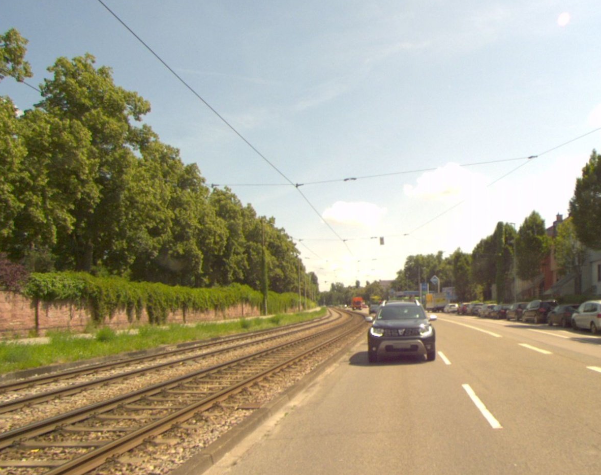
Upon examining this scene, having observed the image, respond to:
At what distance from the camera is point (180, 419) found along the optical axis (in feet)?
24.1

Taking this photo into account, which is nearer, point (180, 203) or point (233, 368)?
point (233, 368)

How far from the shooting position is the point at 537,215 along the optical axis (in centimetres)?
4588

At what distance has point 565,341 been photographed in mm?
16921

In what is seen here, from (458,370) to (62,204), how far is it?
66.5 ft

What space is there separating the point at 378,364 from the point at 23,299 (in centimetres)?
1653

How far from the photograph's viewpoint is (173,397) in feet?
30.6

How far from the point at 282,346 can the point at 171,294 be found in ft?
57.0

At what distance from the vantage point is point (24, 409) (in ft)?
26.9

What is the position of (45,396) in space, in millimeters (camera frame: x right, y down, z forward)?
(-4863, 3207, 10064)

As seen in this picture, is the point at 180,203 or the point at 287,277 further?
the point at 287,277

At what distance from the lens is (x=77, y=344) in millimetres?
15420

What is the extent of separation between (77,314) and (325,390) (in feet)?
64.6

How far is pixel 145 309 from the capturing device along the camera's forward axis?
104 ft

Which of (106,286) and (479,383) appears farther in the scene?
(106,286)

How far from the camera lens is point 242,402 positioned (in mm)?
8262

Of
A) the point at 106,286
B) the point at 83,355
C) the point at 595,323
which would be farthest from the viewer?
the point at 106,286

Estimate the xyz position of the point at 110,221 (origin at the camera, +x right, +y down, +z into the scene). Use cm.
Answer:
(-1150, -66, 3339)

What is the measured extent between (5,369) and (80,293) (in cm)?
1391

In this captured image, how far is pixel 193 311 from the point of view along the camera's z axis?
38.7 meters

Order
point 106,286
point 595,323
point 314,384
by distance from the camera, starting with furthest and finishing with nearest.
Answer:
point 106,286 > point 595,323 > point 314,384

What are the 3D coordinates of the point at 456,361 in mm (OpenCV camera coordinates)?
(4341, 3392, 11959)

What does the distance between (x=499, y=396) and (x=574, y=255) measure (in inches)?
1348
